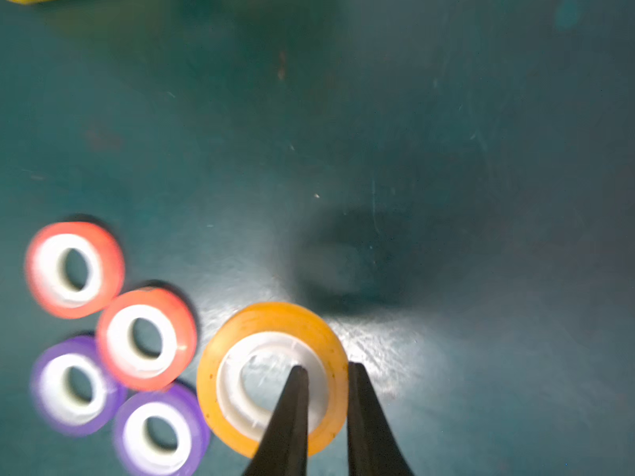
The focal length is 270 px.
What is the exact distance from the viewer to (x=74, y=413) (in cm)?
16.4

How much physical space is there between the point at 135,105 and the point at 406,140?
15.4 centimetres

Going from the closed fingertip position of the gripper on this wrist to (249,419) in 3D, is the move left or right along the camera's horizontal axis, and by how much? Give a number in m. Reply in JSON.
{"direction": "left", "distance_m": 0.024}

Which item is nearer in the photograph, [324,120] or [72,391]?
[324,120]

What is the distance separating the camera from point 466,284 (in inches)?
5.64

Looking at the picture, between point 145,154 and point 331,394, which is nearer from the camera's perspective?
point 331,394

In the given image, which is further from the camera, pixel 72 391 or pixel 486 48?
pixel 72 391

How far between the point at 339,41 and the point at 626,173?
0.517 feet

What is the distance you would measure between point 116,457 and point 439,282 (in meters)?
0.223

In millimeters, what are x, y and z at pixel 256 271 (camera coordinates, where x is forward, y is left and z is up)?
(153, 35, -18)

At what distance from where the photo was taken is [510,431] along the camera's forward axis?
0.147 m

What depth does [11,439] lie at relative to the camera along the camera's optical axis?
176 mm

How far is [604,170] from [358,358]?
154 millimetres

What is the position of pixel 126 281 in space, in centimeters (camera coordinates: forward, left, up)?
(16.0, 11.5, -2.4)

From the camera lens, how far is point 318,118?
143 millimetres

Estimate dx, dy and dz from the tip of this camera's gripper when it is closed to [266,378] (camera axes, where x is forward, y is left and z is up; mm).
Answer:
(61, 30, -28)

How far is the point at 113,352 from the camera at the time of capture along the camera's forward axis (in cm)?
15.7

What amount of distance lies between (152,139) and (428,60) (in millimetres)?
157

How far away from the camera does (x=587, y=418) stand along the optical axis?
14.3cm

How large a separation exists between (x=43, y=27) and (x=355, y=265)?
22.3cm

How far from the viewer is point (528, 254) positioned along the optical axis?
0.139m

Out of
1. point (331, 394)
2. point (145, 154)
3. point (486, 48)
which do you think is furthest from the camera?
point (145, 154)

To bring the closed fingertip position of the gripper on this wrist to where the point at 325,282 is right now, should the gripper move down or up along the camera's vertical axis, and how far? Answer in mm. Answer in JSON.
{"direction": "up", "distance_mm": 26}

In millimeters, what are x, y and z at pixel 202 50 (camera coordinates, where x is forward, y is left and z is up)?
(146, 64, 97)

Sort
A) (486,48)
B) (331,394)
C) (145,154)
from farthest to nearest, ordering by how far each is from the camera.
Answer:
(145,154), (486,48), (331,394)

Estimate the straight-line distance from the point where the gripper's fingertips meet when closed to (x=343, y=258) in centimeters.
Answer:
6.6

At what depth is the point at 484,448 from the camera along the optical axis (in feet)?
0.489
